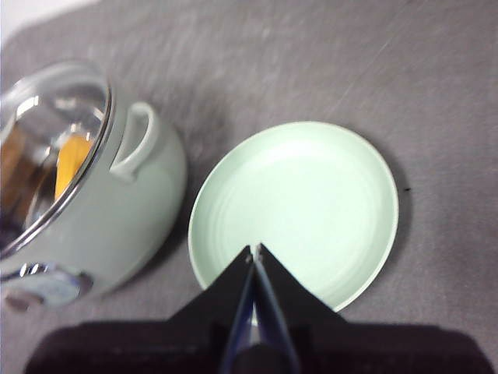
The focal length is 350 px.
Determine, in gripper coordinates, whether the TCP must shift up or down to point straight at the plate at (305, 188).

down

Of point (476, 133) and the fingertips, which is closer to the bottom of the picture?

the fingertips

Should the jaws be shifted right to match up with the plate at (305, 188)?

yes

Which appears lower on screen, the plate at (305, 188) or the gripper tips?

the gripper tips

